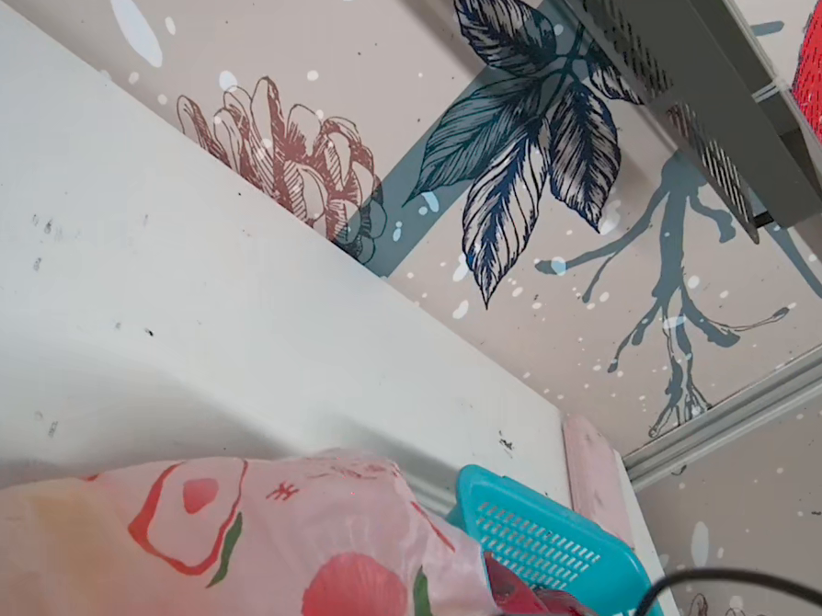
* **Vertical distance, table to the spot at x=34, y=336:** 0.0 cm.
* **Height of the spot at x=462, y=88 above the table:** 20.9 cm.
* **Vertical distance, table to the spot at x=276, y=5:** 14.6 cm.
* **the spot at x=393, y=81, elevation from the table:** 16.8 cm.
